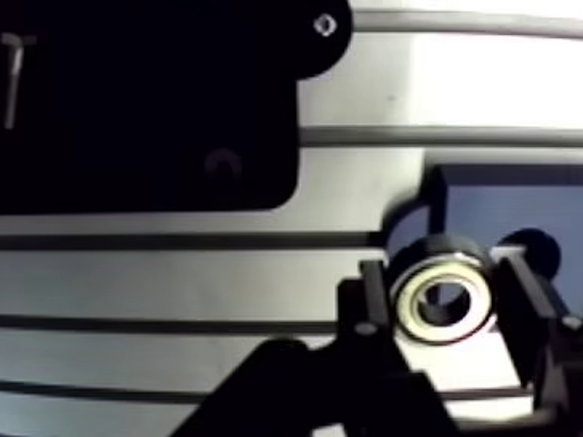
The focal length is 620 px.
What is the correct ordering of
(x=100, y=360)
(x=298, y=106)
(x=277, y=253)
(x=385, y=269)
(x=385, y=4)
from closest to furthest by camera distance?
1. (x=385, y=269)
2. (x=385, y=4)
3. (x=298, y=106)
4. (x=277, y=253)
5. (x=100, y=360)

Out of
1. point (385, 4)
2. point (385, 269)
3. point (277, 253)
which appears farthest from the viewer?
point (277, 253)

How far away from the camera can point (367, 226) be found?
0.913 feet

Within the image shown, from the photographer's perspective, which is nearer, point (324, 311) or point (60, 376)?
point (324, 311)

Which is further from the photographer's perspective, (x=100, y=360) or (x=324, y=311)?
(x=100, y=360)

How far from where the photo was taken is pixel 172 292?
30.0 cm

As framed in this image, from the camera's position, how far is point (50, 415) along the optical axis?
1.139 feet

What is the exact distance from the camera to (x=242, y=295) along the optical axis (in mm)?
299

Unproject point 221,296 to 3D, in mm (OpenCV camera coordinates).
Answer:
(-34, 38, 299)

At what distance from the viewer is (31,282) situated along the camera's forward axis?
0.304 meters

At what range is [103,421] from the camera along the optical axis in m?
0.346

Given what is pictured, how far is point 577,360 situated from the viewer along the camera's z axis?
11.1cm

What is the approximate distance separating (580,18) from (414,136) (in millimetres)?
91

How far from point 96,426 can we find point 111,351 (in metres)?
0.065

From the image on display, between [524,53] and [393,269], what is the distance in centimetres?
12.7

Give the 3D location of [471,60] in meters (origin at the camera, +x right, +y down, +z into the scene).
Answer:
(0.074, -0.066, 0.241)

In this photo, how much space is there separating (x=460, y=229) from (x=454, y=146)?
0.038 m

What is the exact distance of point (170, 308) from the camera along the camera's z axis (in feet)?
0.997

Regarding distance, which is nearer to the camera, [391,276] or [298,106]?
[391,276]

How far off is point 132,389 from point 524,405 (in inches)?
8.92

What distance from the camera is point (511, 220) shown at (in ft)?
0.807

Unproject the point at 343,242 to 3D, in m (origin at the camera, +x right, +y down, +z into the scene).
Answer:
(0.024, 0.011, 0.287)

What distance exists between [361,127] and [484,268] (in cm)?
11.4
